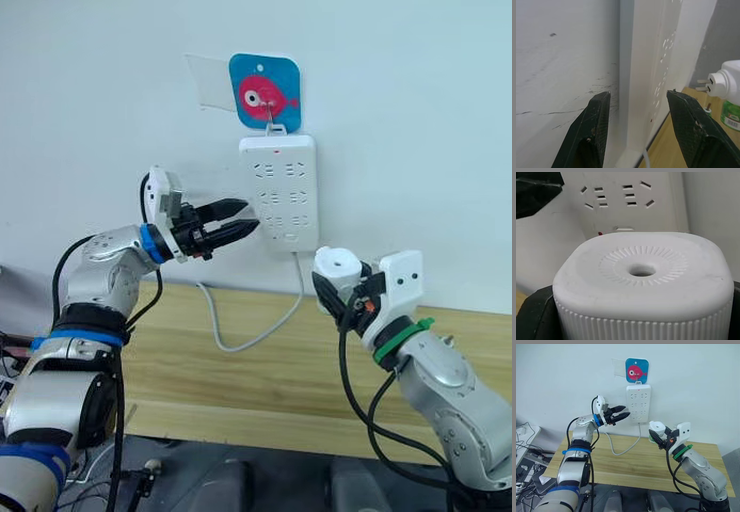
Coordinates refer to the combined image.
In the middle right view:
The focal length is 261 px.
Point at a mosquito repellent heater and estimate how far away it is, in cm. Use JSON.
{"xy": [642, 301], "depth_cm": 6.9}
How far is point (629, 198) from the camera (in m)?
0.171
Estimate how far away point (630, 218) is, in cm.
18.2
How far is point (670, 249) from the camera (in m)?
0.100
